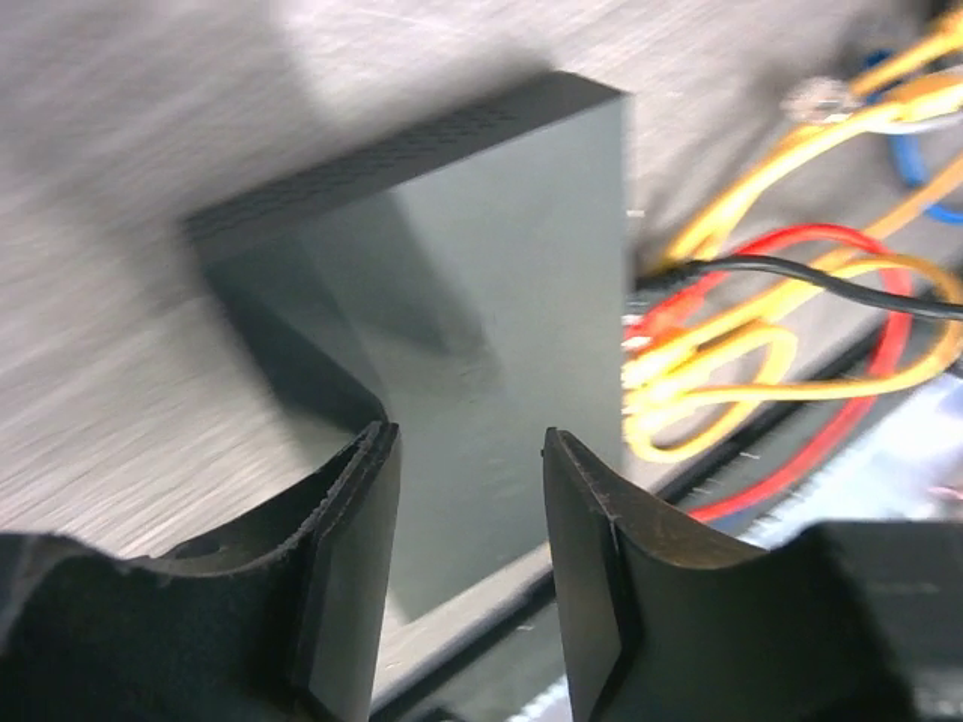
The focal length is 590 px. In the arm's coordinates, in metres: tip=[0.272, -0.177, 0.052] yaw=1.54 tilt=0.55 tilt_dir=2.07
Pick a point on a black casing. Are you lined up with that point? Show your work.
Black casing: at (482, 301)
Spot straight below the gripper: (444, 404)
Offset right in the image ≈ 0.011 m
Offset up in the image ≈ 0.029 m
Image right, in the arm's axes = (cos(yaw), sin(yaw)) = (cos(1.54), sin(1.54)) = (0.031, 1.000)
Image up, in the arm's axes = (-sin(yaw), cos(yaw)) = (-1.000, 0.031)
Move = offset right · image right + offset up · image up = 0.011 · (0.031, 1.000) + 0.029 · (-1.000, 0.031) = (-0.029, 0.012) m
Target = tip + move = (0.272, -0.177) + (-0.029, 0.012) = (0.243, -0.165) m
Length of the move = √((-0.029)² + 0.012²) = 0.031 m
Lined up (within 0.02 m)? 0.031 ≥ 0.02, so no
